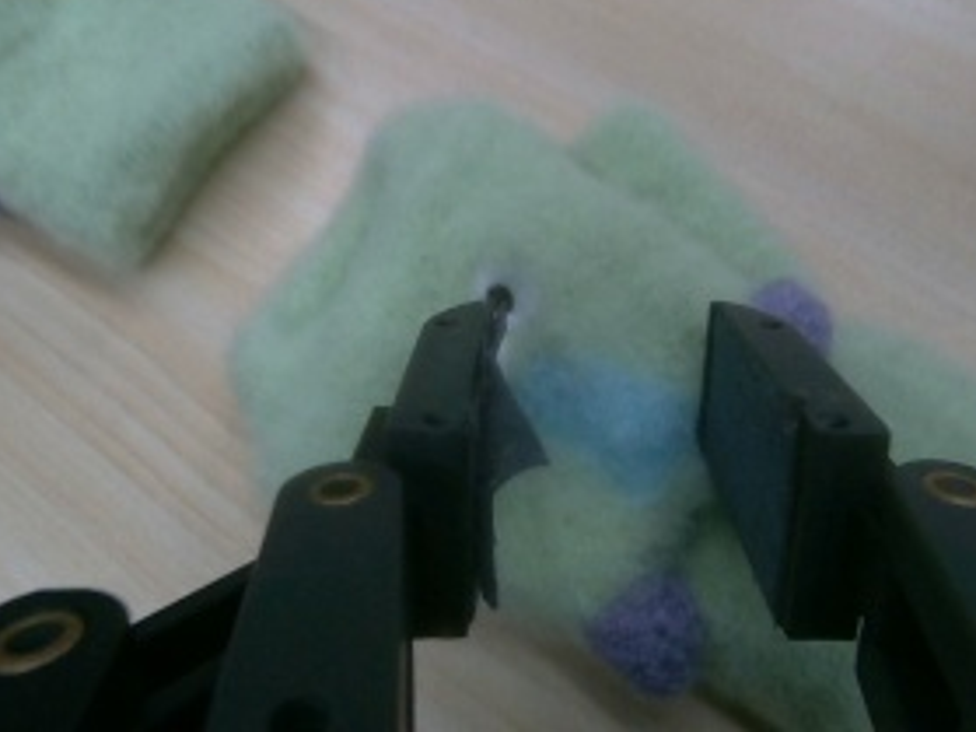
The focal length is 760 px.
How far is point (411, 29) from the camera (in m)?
0.161
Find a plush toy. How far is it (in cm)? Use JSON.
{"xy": [501, 183], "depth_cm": 10.8}
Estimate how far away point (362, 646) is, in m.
0.050
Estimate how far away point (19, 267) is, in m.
0.147
